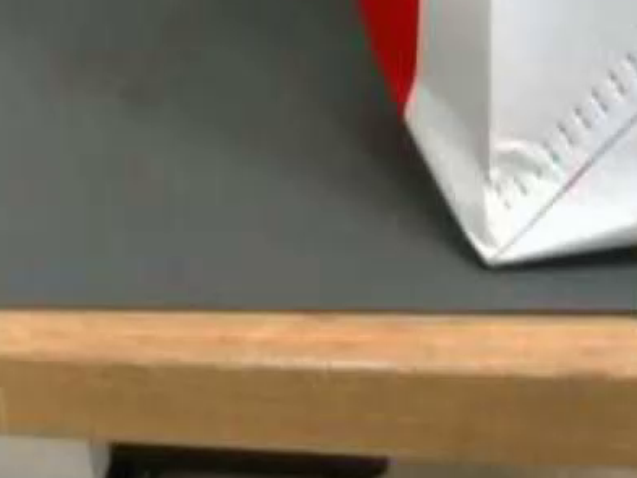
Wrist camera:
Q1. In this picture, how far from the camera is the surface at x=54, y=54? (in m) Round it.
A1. 0.38 metres

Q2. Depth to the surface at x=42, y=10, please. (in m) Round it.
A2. 0.43 metres

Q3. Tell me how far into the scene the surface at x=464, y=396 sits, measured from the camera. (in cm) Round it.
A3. 21 centimetres

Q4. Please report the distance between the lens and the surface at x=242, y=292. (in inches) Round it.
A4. 9 inches

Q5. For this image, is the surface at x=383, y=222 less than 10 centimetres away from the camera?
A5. nope

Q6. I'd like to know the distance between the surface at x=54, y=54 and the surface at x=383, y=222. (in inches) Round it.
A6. 8 inches

